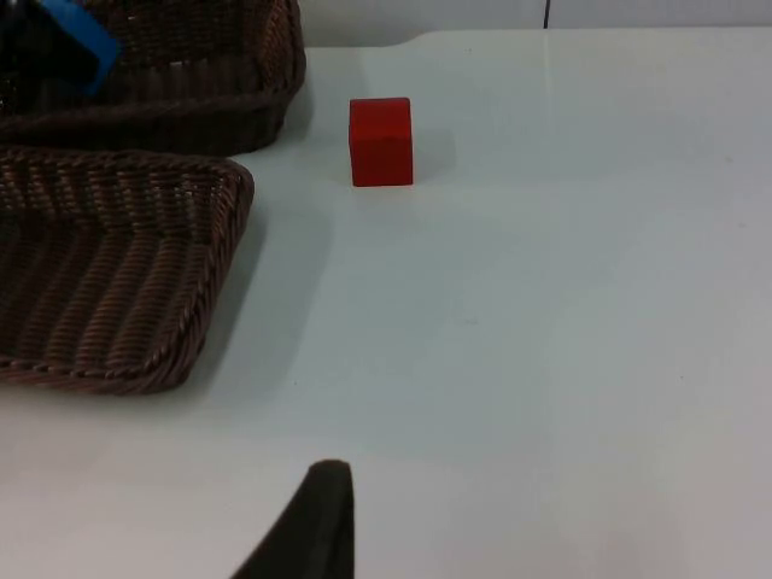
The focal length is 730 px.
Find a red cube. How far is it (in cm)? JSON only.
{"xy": [381, 127], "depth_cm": 55.9}
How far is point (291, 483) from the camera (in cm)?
42.9
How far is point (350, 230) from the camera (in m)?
0.561
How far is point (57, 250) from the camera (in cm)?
54.4
